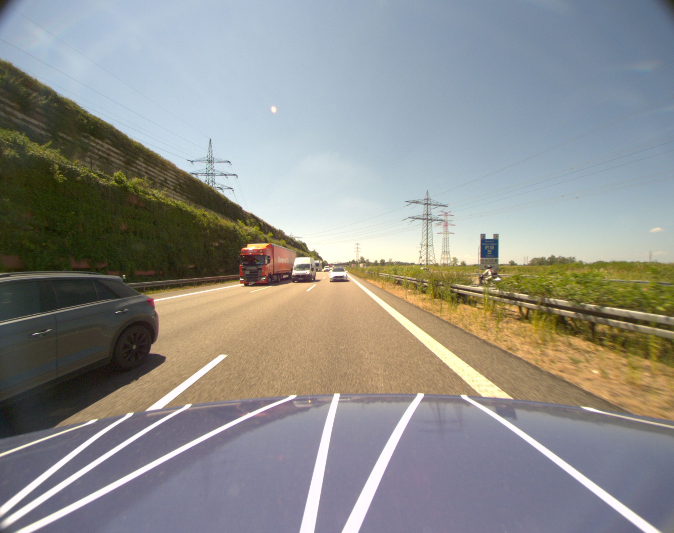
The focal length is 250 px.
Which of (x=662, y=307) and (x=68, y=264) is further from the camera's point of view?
(x=68, y=264)

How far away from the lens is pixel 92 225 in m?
17.1

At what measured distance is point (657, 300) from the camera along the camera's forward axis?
11.9 ft

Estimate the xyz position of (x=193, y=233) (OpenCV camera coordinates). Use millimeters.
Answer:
(-16720, -3803, 28916)

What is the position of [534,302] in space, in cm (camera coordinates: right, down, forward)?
(491, 91, 614)

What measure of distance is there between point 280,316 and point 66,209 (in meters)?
17.4

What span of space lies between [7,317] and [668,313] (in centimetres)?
814

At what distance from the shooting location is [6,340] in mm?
2280

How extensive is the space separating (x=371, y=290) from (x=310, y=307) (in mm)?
7283

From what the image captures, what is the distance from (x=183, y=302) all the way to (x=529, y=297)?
47.4ft

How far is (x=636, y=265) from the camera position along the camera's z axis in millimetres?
22913

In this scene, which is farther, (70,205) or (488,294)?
(70,205)

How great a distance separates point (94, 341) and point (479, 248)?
48.0 m

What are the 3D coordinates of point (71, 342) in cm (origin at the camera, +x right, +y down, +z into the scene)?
(-320, 92, 298)

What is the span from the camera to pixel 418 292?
12.8 meters

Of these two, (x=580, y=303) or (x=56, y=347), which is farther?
(x=580, y=303)

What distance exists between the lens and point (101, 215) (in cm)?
1779

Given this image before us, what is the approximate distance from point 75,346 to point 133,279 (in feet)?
68.7

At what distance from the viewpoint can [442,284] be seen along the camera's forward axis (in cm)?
1026

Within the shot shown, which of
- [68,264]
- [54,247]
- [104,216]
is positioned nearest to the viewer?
[54,247]

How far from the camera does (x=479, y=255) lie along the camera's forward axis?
42.5 metres

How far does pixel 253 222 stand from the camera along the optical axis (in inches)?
2729

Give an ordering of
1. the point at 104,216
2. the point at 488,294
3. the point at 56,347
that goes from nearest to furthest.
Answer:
the point at 56,347 → the point at 488,294 → the point at 104,216
